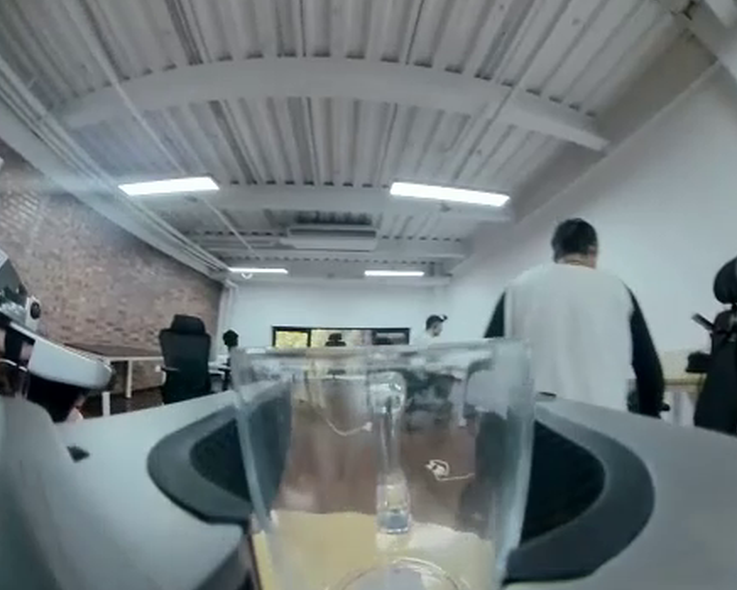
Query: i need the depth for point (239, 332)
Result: About 532 cm.
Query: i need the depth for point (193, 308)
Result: About 501 cm.
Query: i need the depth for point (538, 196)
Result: About 269 cm.
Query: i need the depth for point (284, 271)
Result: About 520 cm.
